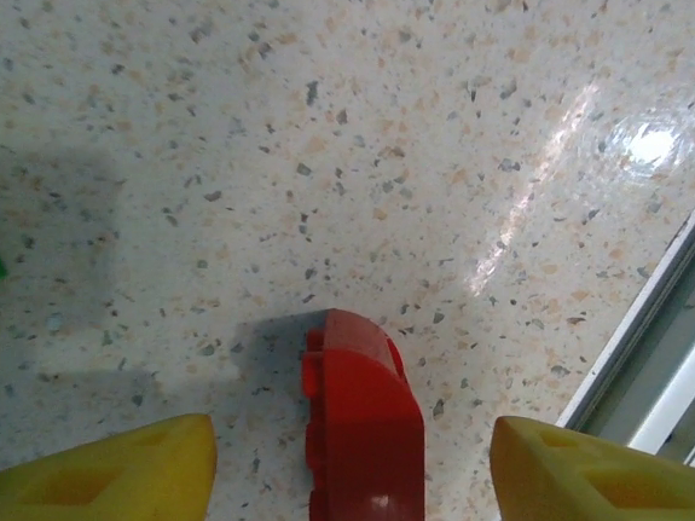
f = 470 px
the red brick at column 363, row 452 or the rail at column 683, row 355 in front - The red brick
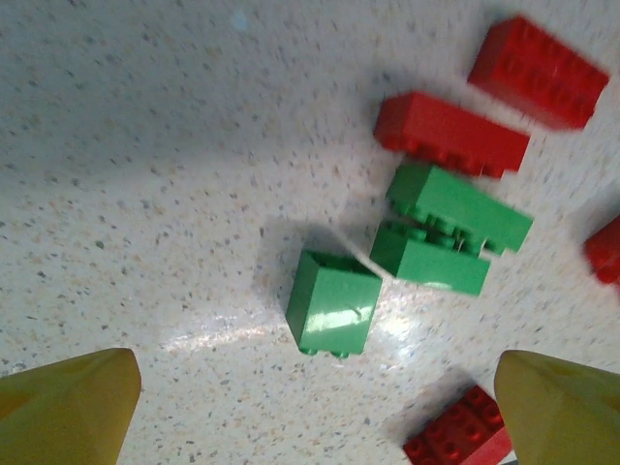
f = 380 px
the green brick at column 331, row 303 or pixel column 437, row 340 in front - The green brick at column 331, row 303
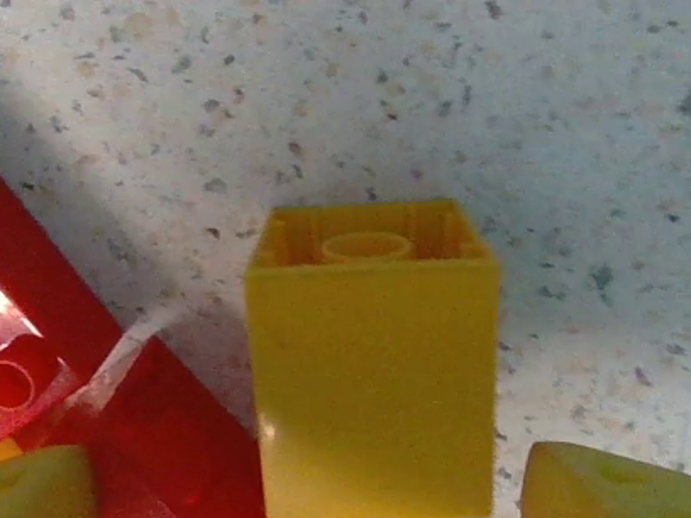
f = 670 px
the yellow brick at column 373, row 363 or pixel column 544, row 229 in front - The yellow brick at column 373, row 363
